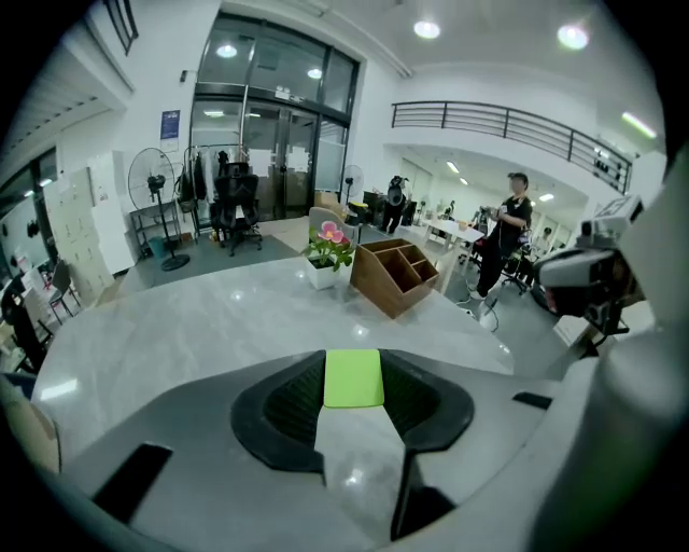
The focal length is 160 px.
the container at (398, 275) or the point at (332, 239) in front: the point at (332, 239)
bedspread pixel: no bedspread in this image
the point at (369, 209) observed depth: 14 feet
